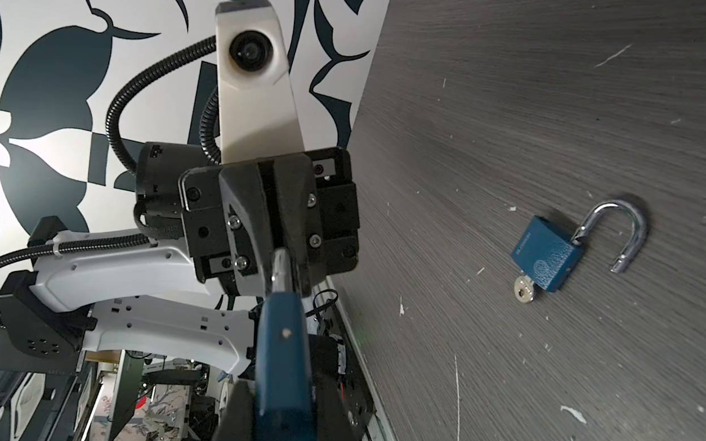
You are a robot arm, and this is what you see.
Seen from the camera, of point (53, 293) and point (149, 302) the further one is point (149, 302).
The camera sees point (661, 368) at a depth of 23.5cm.
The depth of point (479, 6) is 40.6cm.
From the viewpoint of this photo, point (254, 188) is 17.3cm away.
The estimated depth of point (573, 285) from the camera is 28.2cm.
